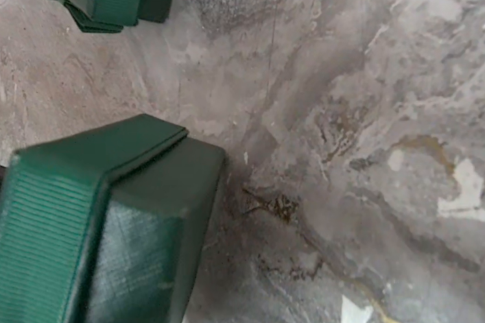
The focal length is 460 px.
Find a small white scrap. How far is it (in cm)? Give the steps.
Pixel: (465, 204)
Endpoints: (464, 218), (471, 161)
Size in the image = sqrt((471 - 464)**2 + (218 - 161)**2) = 57 px
True size ~ 1.3 cm
Depth = focal length * true size / size in the image = 460 * 1.3 / 57 = 10.5 cm
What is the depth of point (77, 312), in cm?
9.0
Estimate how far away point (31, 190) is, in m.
0.089
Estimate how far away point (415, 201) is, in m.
0.116
